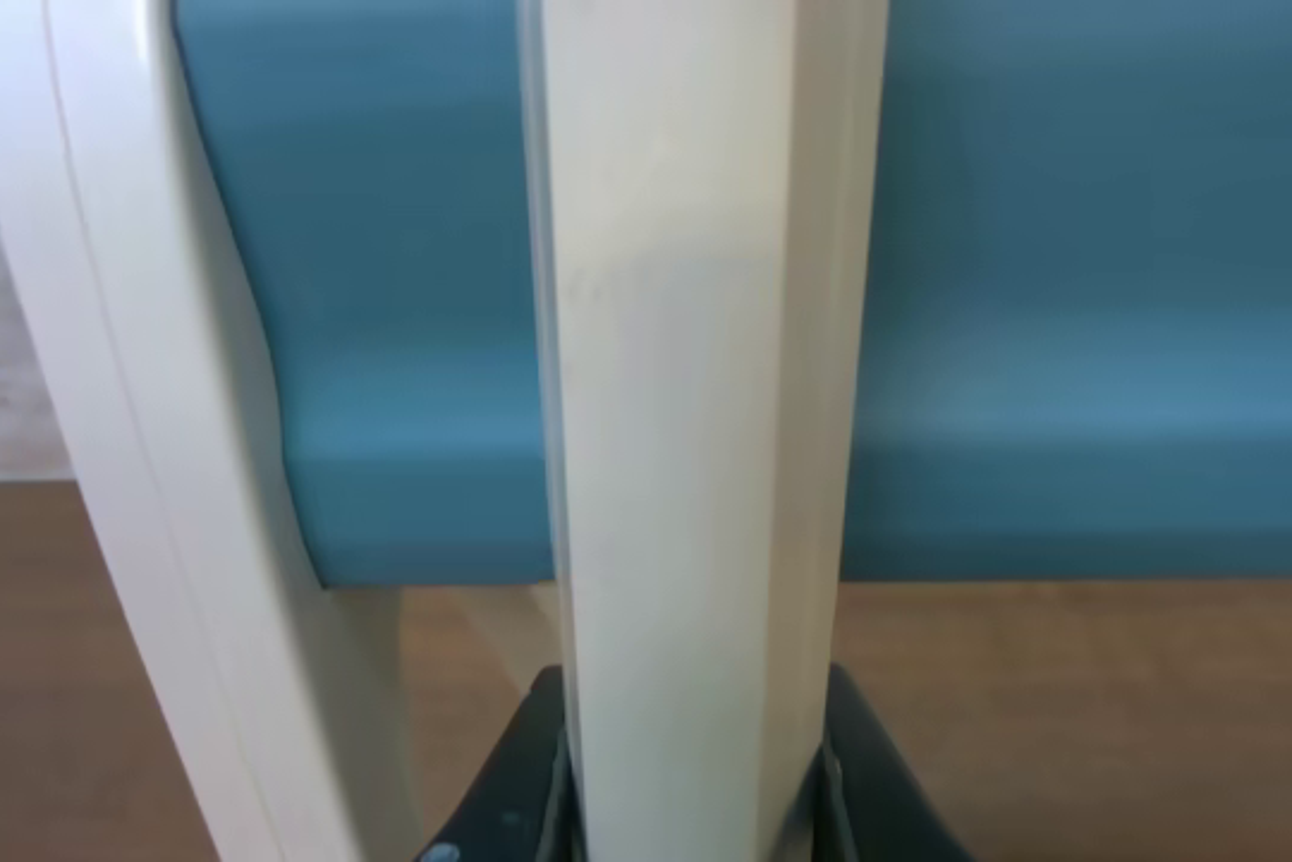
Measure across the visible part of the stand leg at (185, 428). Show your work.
True span: about 2.1 cm
Edge pixels: (77, 471), (273, 395)
Span in pixels = sqrt((273 - 77)^2 + (471 - 395)^2) = 210 px
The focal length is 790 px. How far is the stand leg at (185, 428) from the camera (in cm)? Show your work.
Distance from the camera = focal length * true span / span in pixels = 790 * 2.1 / 210 = 7.9 cm
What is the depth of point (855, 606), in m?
0.358
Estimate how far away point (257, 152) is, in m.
0.071
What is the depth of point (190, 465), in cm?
7.9
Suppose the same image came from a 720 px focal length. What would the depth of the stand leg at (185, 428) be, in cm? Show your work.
Distance from the camera = focal length * true span / span in pixels = 720 * 2.1 / 210 = 7.2 cm
